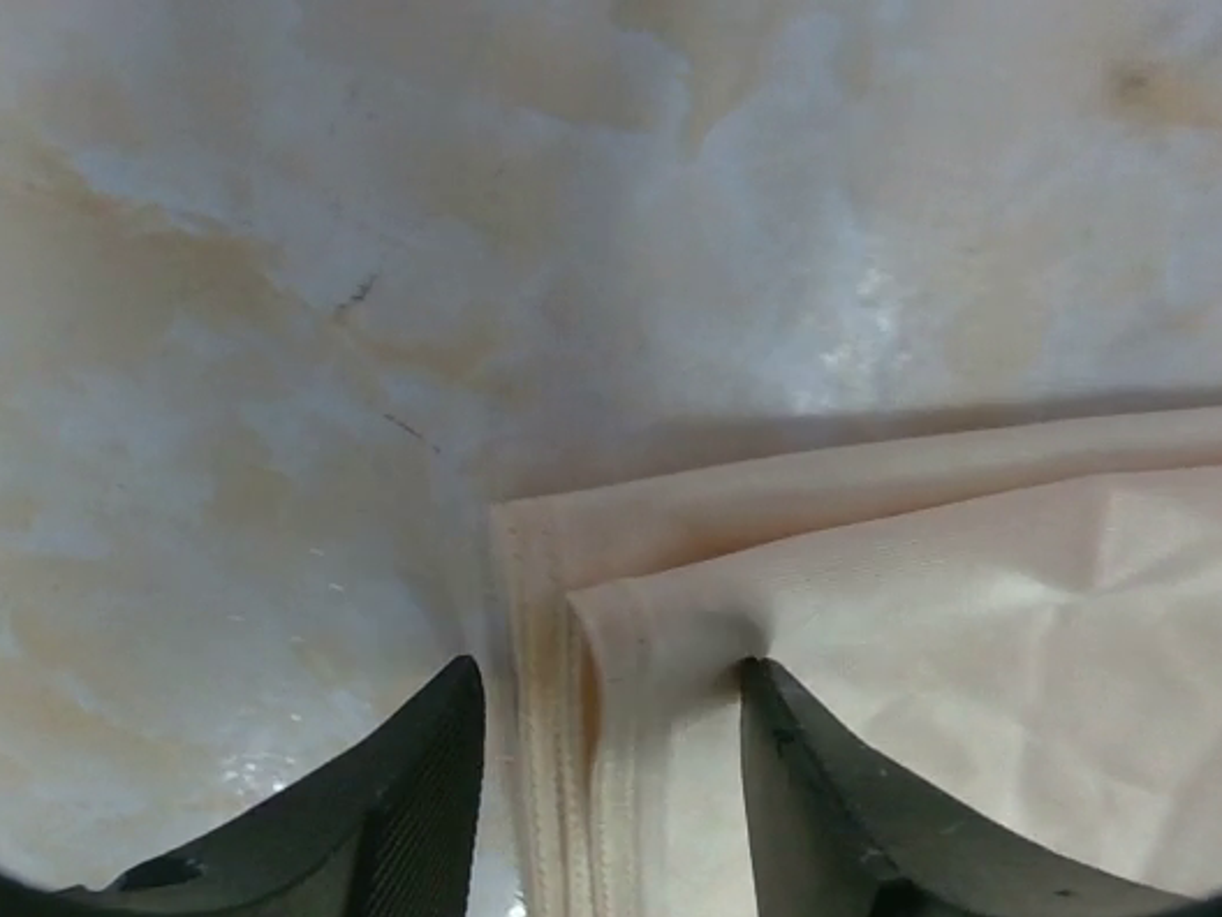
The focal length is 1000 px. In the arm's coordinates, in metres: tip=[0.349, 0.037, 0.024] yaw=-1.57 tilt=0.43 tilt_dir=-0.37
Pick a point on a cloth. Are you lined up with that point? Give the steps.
Cloth: pixel (1193, 626)
Where the gripper would land: (609, 670)
Gap right in the picture: about 0.097 m
Gap up in the picture: about 0.000 m
Picture right, in the arm's axes = (cos(yaw), sin(yaw)) = (cos(-1.57), sin(-1.57)) = (0.001, -1.000)
Picture up, in the arm's axes = (-sin(yaw), cos(yaw)) = (1.000, 0.001)
Move = gap right * picture right + gap up * picture up = 0.097 * (0.001, -1.000) + 0.000 * (1.000, 0.001) = (0.000, -0.097) m
Target = tip + move = (0.349, 0.037) + (0.000, -0.097) = (0.349, -0.060) m
Length of the move = sqrt(0.000^2 + (-0.097)^2) = 0.097 m
Lined up (within 0.02 m)? 0.097 >= 0.02, so no
